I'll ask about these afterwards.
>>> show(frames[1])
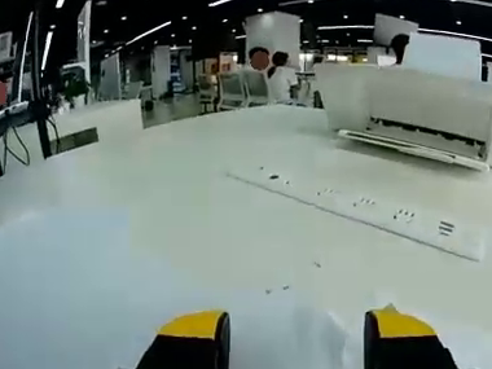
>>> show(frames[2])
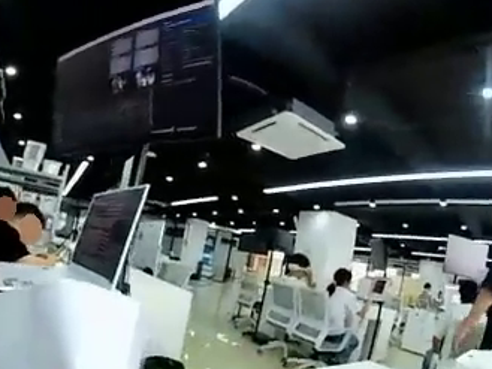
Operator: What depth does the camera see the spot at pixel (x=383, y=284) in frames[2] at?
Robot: 318.0 cm, roughly.
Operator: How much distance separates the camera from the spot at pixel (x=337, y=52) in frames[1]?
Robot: Depth: 451.0 cm.
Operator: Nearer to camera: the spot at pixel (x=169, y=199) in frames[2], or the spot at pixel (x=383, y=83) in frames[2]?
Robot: The closer one is the spot at pixel (x=383, y=83) in frames[2].
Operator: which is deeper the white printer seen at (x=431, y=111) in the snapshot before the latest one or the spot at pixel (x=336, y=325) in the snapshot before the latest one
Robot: The white printer seen at (x=431, y=111) in the snapshot before the latest one lies farther out.
